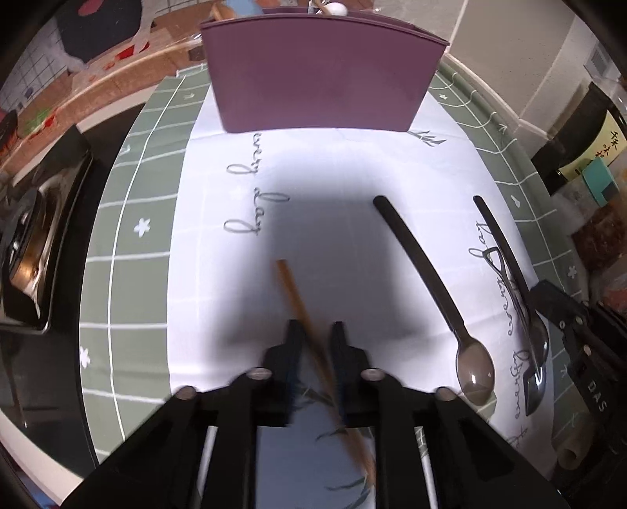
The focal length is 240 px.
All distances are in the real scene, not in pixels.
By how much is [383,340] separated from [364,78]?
0.187 meters

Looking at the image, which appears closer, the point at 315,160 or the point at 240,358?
the point at 240,358

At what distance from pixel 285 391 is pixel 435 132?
0.879 feet

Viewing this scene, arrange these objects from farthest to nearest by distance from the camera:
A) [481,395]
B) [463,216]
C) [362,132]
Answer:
[362,132], [463,216], [481,395]

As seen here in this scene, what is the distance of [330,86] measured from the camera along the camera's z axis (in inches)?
5.83

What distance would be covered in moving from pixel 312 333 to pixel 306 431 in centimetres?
5.7

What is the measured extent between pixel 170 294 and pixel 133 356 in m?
0.050

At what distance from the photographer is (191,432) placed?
0.052 meters

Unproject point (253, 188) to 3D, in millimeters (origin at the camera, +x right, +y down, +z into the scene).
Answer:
(-43, -54, 161)

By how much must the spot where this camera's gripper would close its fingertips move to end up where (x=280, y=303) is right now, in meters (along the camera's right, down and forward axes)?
(-0.019, -0.013, 0.003)

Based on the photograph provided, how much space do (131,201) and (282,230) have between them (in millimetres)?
130

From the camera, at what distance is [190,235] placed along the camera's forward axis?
0.475ft

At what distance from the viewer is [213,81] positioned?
130 millimetres

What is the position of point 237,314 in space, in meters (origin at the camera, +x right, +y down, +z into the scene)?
(-0.043, 0.028, 0.130)

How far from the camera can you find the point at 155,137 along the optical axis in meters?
0.174

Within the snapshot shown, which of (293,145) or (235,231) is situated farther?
(293,145)

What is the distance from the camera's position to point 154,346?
0.116 meters

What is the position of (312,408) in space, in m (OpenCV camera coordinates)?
(-0.001, 0.078, 0.114)

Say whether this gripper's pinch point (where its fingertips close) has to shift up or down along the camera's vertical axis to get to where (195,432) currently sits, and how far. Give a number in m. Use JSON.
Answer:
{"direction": "down", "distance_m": 0.018}

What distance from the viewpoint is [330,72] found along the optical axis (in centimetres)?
13.6

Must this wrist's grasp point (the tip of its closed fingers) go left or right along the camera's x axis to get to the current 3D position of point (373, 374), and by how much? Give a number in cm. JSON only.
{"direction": "right", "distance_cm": 2.1}

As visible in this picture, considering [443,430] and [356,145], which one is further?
[356,145]

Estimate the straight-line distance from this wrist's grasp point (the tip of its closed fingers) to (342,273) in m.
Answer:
0.036

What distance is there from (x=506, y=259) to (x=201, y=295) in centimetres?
23.4

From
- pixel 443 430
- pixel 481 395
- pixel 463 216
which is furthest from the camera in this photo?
pixel 463 216

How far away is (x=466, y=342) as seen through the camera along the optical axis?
0.130 metres

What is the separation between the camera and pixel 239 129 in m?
0.176
